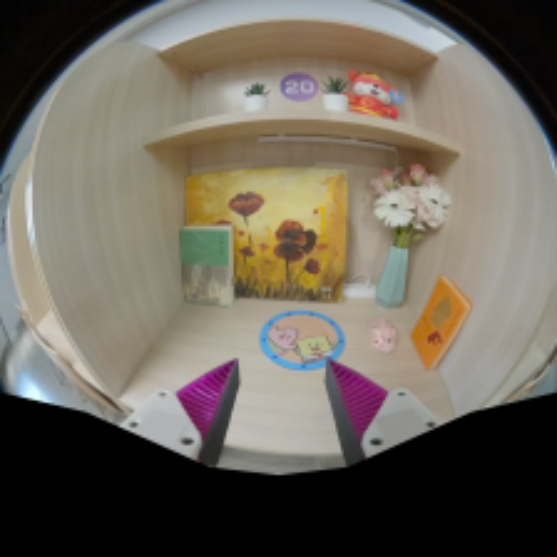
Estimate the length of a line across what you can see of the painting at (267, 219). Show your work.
True size: about 38.4 cm
Endpoints: (267, 170), (267, 297)
Apparent size = 297 - 170 = 127 px
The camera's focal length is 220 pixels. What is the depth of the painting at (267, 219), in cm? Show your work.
Distance = focal length * true size / apparent size = 220 * 38.4 / 127 = 66.5 cm
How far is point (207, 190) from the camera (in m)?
0.615
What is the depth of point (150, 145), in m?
0.388
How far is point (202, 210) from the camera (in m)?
0.637
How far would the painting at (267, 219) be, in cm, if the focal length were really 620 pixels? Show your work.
Distance = focal length * true size / apparent size = 620 * 38.4 / 127 = 187.5 cm
